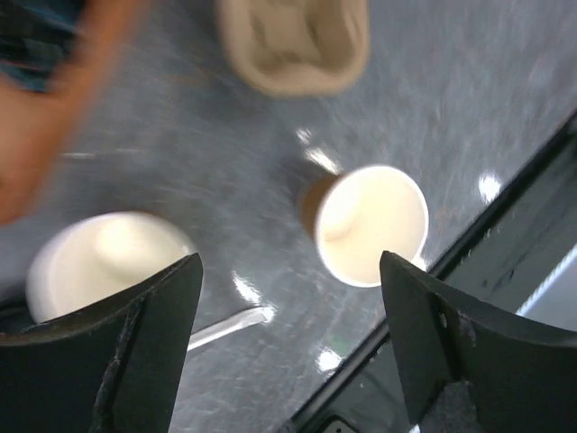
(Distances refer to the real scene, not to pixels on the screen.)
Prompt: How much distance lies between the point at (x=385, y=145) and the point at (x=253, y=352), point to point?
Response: 9.5 inches.

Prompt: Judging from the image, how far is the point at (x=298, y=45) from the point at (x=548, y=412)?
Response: 11.5 inches.

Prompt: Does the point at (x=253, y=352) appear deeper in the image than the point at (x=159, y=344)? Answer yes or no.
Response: Yes.

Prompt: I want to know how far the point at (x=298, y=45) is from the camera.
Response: 11.4 inches.

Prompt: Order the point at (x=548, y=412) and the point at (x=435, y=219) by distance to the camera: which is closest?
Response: The point at (x=548, y=412).

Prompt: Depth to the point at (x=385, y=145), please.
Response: 13.6 inches.

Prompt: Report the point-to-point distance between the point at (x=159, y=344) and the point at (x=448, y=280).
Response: 14.4 inches.

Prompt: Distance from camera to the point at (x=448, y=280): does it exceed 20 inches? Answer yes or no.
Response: No.

